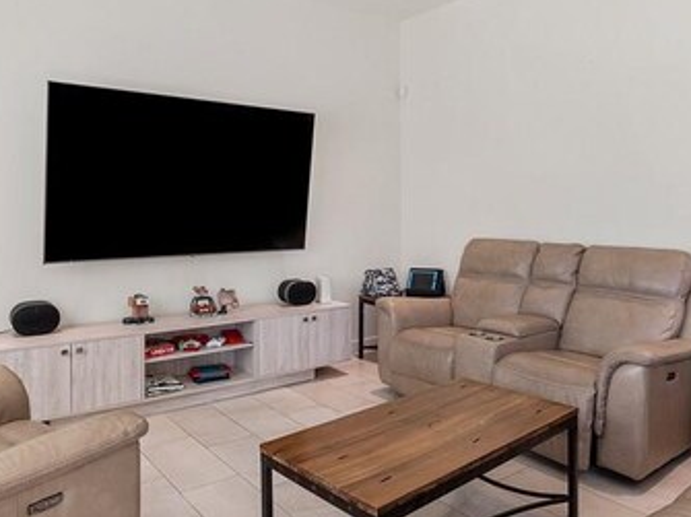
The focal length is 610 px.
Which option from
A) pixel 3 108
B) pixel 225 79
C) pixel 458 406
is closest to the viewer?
pixel 458 406

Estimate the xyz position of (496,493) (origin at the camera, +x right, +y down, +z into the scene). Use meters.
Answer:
(0.67, 1.03, 2.74)

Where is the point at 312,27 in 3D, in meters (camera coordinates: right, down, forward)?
(-0.26, -1.80, 4.65)

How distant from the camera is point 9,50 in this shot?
3.45 meters

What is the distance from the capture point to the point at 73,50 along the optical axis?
3658 mm

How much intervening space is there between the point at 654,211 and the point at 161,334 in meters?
3.12

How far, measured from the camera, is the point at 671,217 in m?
3.54

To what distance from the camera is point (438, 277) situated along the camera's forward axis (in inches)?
189

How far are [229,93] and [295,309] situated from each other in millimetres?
1609

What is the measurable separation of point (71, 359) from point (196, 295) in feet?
3.10

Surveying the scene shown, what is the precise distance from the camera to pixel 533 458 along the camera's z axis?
311cm

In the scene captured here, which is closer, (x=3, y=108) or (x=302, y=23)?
(x=3, y=108)

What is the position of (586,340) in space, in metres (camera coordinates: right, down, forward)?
(1.35, 0.46, 3.41)

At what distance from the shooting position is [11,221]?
139 inches

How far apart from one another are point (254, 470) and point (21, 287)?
179 cm

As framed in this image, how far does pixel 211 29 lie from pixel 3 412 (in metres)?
2.90

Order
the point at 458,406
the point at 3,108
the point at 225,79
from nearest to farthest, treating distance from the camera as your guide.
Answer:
the point at 458,406 → the point at 3,108 → the point at 225,79

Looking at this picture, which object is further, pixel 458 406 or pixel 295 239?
pixel 295 239

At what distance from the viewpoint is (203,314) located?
408cm

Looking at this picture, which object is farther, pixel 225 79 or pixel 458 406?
pixel 225 79

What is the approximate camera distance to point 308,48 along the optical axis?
4647 mm

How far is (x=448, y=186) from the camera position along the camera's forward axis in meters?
4.87

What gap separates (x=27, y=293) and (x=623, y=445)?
329 centimetres
